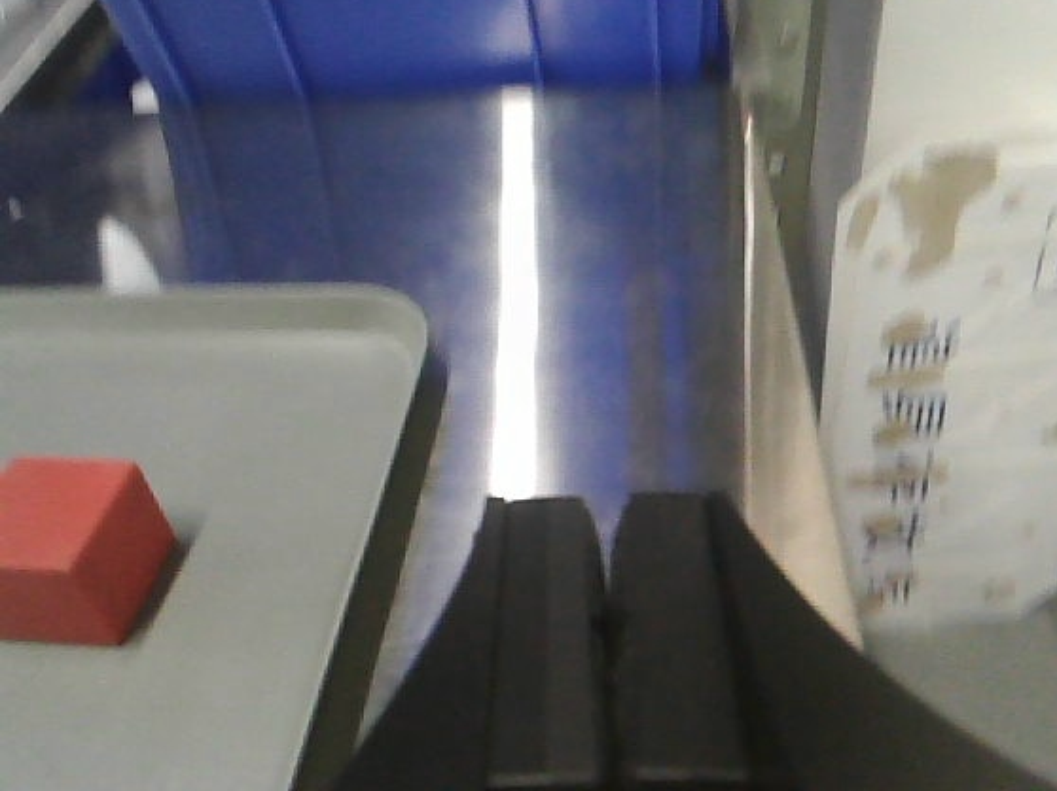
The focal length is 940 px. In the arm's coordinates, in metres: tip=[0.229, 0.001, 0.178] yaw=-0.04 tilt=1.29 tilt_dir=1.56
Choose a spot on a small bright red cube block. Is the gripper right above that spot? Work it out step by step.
Small bright red cube block: at (86, 534)
Spot straight below the gripper: (601, 539)
Gap right in the picture ≈ -0.135 m
Gap up in the picture ≈ 0.077 m
Picture right, in the arm's axes = (cos(yaw), sin(yaw)) = (cos(-0.04), sin(-0.04)) = (0.999, -0.040)
Picture up, in the arm's axes = (-sin(yaw), cos(yaw)) = (0.040, 0.999)
Move = gap right * picture right + gap up * picture up = -0.135 * (0.999, -0.040) + 0.077 * (0.040, 0.999) = (-0.132, 0.082) m
New position = tip + move = (0.229, 0.001) + (-0.132, 0.082) = (0.097, 0.083) m
Length of the move = sqrt((-0.132)^2 + 0.082^2) = 0.155 m
Lined up (within 0.02 m)? 0.155 >= 0.02, so no
